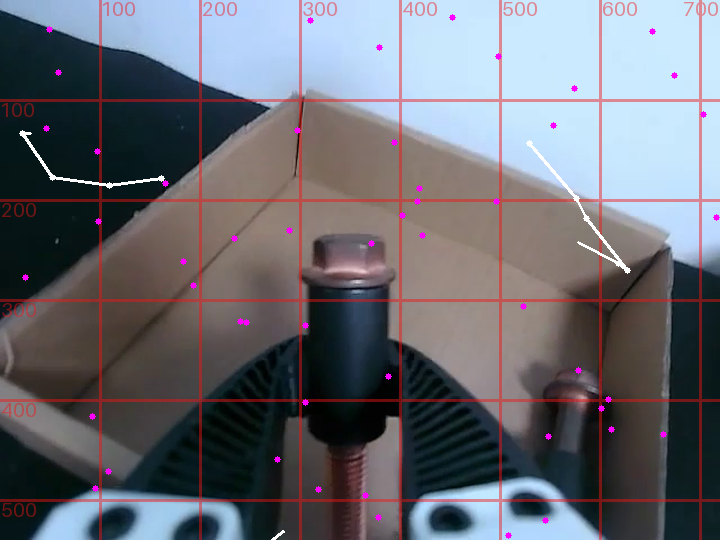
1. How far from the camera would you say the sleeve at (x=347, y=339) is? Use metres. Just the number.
0.11
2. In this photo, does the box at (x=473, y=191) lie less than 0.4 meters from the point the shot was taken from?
Yes
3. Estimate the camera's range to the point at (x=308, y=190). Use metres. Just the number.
0.23
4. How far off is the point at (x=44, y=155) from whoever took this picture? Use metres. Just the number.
0.22
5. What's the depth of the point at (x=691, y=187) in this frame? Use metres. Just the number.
0.22
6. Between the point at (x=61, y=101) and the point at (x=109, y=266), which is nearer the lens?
point at (x=109, y=266)
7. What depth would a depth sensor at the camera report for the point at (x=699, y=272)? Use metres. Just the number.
0.23
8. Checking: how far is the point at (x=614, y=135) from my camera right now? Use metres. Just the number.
0.22
